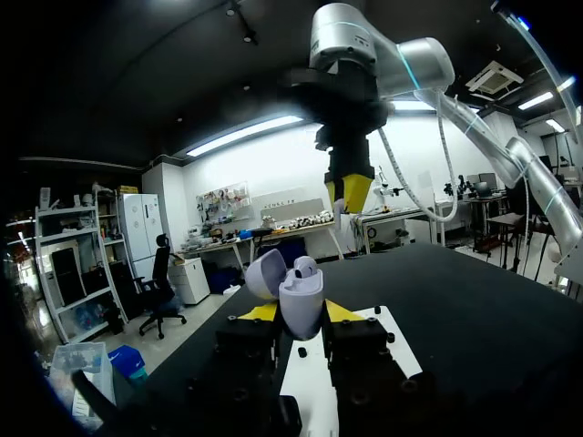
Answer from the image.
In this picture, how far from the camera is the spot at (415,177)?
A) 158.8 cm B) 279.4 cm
B
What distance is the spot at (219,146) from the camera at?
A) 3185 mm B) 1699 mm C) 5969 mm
A
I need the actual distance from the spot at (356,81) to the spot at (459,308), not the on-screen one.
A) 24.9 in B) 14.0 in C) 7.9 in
B
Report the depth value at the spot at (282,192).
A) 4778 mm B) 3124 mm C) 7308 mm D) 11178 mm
B
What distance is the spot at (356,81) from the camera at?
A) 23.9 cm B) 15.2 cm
B
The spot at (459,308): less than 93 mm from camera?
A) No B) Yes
A
